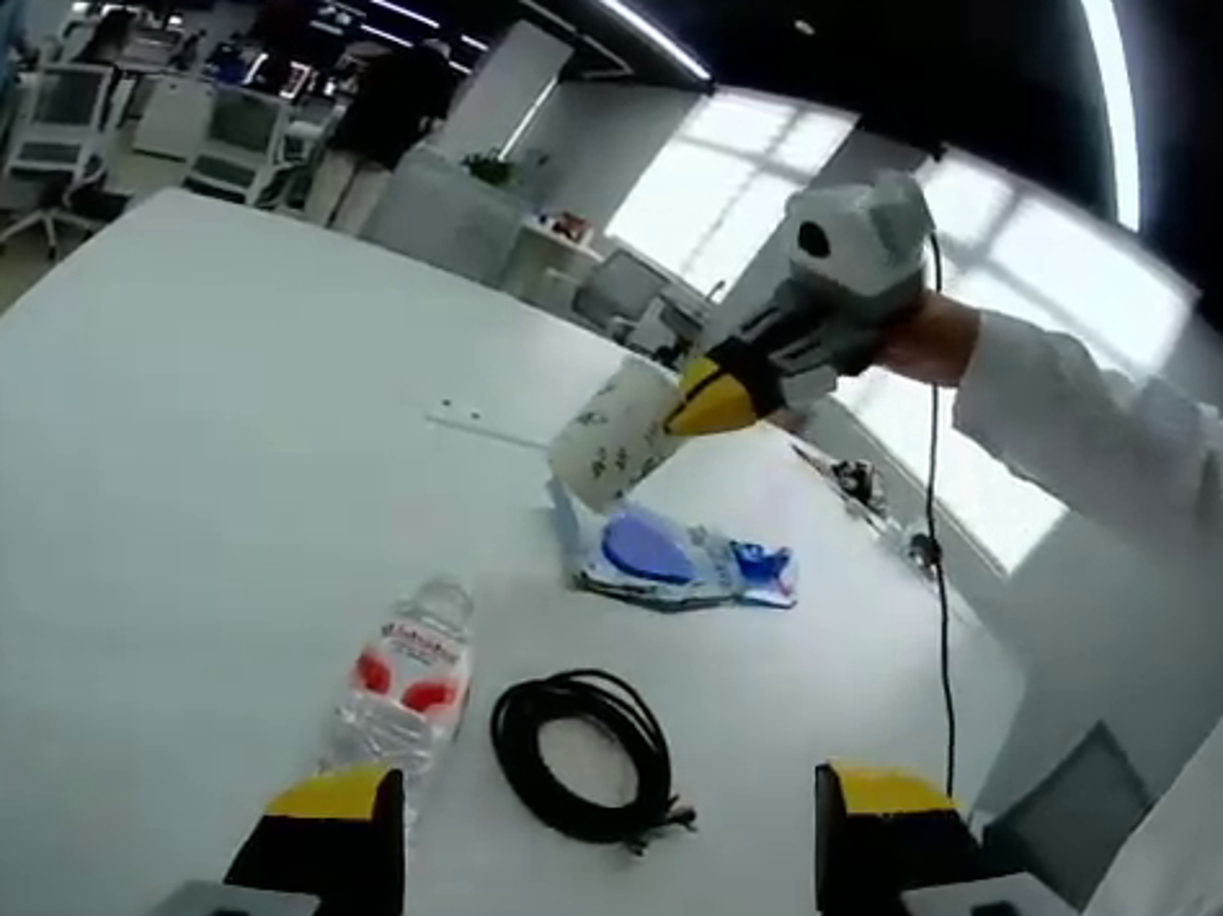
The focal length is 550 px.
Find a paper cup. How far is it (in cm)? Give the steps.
Pixel: (612, 442)
Opposite edges: (570, 490), (675, 380)
Size in pixels = sqrt((675 - 570)^2 + (490 - 380)^2) = 152 px
Physical size ≈ 8.8 cm
Distance from the camera = focal length * physical size / size in pixels = 550 * 8.8 / 152 = 31.8 cm
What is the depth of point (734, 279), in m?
3.27
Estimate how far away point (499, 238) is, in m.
1.48
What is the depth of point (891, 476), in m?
2.37
